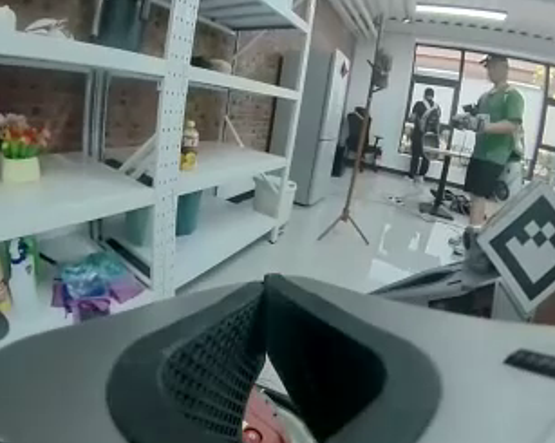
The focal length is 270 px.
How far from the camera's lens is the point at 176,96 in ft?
2.571

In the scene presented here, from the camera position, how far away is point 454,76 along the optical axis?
4192 millimetres

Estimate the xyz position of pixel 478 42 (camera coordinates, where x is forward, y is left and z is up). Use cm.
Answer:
(368.5, -378.7, 301.6)

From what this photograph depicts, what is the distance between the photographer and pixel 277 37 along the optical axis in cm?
221.3

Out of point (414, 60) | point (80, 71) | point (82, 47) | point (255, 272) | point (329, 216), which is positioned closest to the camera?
point (82, 47)

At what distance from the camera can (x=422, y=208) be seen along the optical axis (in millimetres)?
3147

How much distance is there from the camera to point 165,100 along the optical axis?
2.470 feet

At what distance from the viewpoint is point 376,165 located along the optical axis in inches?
199.43

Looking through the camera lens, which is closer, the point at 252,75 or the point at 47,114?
the point at 47,114

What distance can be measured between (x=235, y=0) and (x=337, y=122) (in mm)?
1776

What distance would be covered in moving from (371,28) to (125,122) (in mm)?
4335

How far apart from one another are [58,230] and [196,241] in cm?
69.9

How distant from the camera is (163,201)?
913mm

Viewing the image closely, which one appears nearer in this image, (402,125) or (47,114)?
(47,114)

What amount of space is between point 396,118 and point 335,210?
10.272 feet

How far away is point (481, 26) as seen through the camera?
3463 millimetres

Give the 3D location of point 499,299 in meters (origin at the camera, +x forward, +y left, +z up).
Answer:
(0.177, -0.161, -0.065)

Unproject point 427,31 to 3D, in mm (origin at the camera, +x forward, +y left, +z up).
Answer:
(3947, -2902, 3354)

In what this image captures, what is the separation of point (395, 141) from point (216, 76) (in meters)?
4.772

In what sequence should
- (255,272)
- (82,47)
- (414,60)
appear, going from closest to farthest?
(82,47), (255,272), (414,60)

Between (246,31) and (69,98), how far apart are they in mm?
1319

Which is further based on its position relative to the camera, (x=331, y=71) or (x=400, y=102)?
(x=400, y=102)

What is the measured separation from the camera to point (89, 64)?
1.667ft
